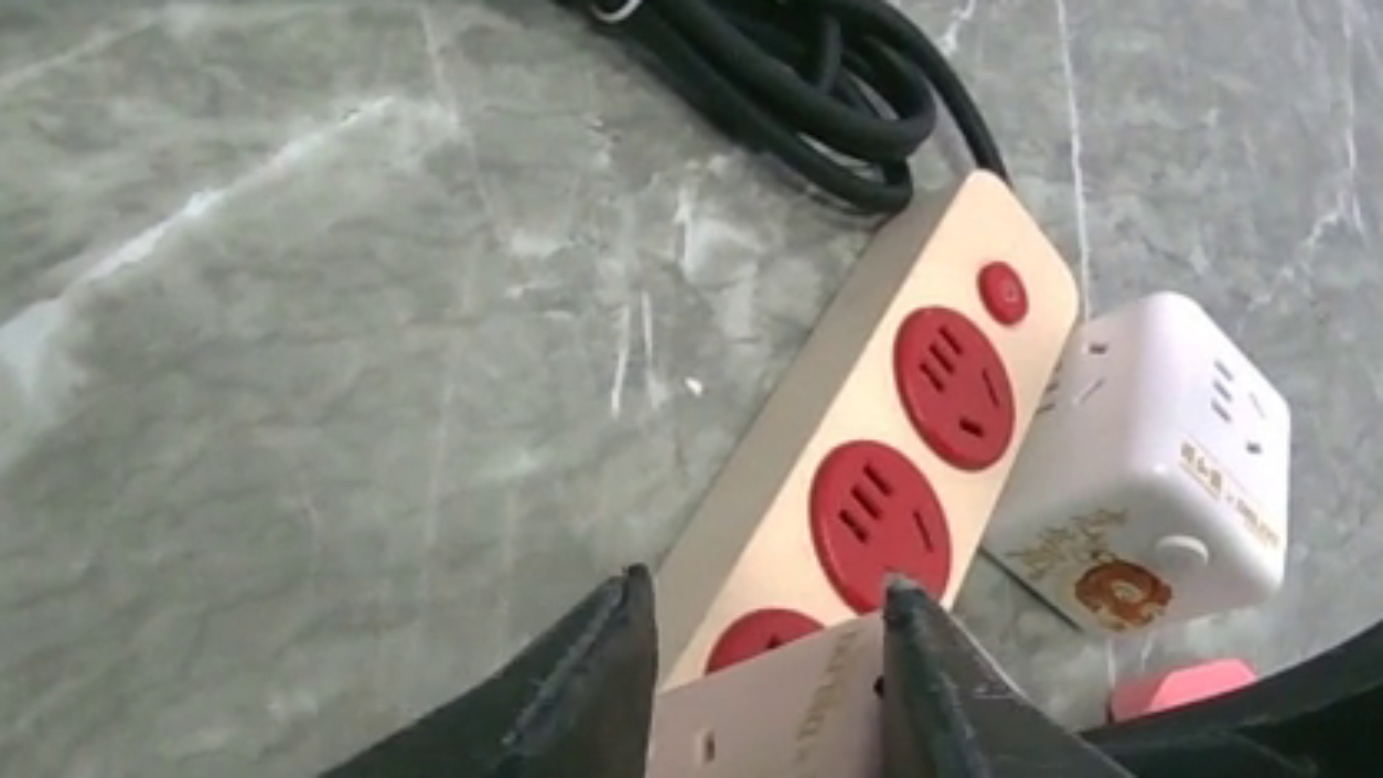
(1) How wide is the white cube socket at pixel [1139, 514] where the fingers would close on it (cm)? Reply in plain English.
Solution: 6.1 cm
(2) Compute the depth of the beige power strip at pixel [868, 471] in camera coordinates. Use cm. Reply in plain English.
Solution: Looks like 25.2 cm.
